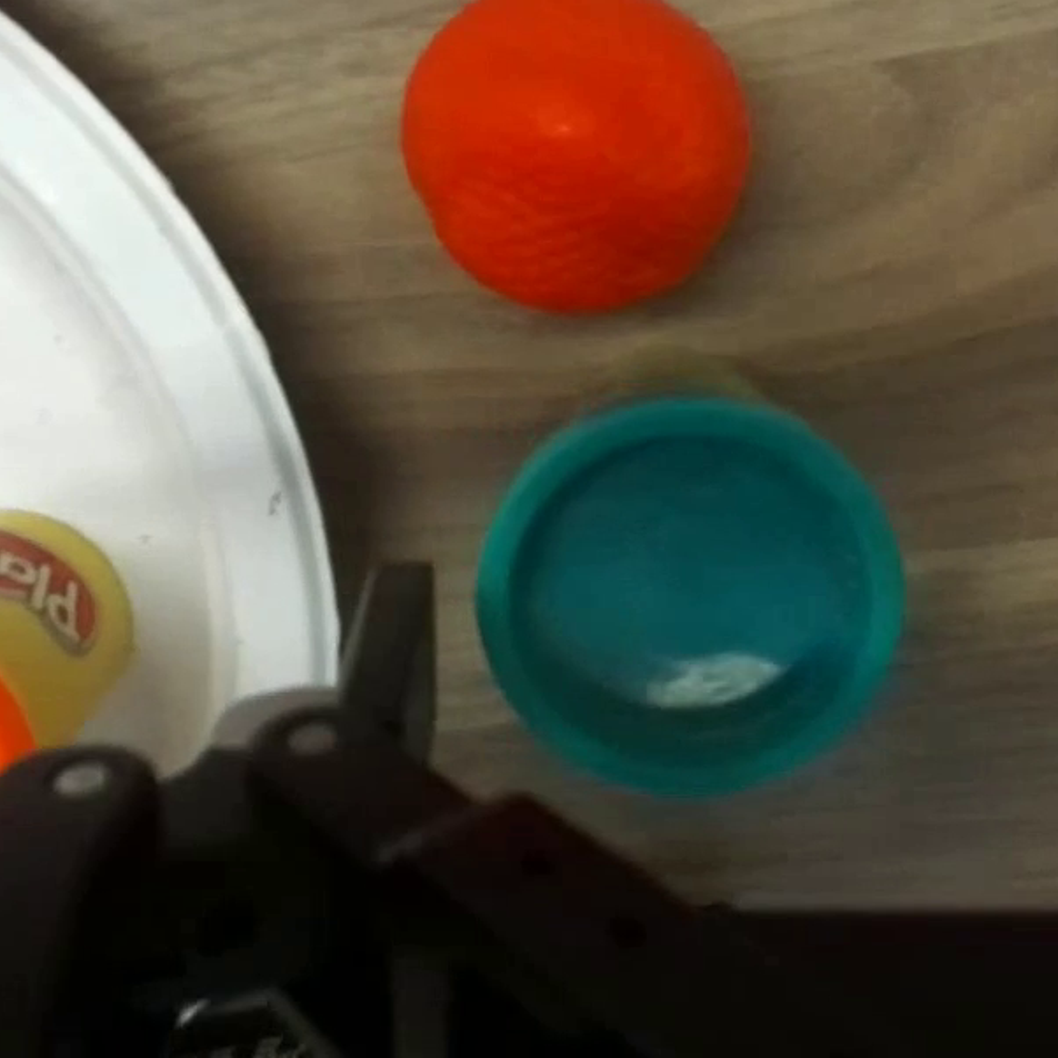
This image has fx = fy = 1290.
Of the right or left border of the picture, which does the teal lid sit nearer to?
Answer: Right
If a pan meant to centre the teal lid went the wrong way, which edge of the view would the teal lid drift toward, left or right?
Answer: Right
